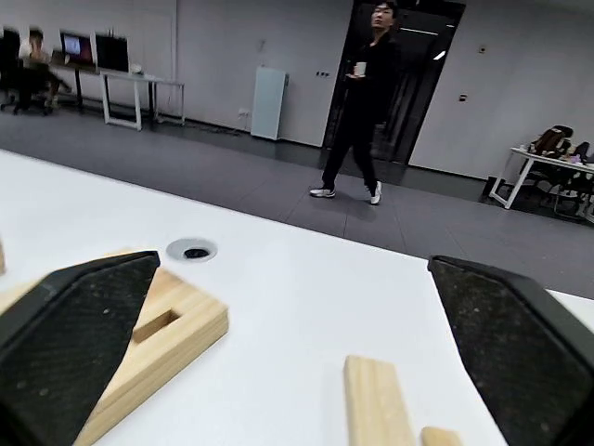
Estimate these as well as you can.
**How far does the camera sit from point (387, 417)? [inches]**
Its depth is about 6.8 in.

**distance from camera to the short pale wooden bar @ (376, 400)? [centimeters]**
Around 18.2 cm.

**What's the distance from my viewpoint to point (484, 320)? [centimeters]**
I'd say 7.0 cm.

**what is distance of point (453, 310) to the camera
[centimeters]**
Its depth is about 8.3 cm.

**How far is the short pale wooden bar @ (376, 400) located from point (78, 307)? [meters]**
About 0.179 m, straight-line.

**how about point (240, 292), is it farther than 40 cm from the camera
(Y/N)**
N.

